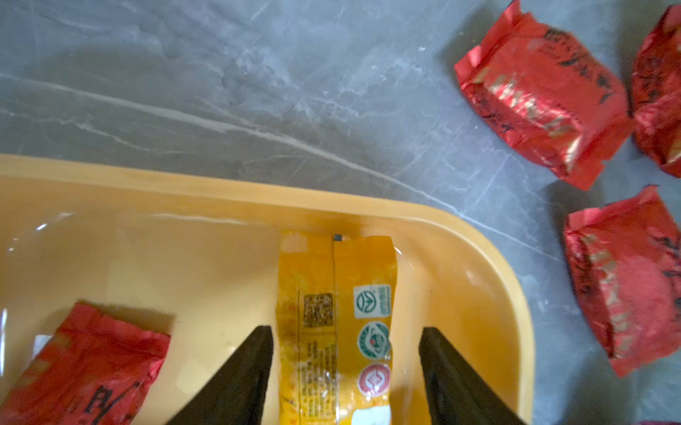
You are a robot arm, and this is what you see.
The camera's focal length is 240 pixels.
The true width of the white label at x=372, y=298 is 0.016 m.
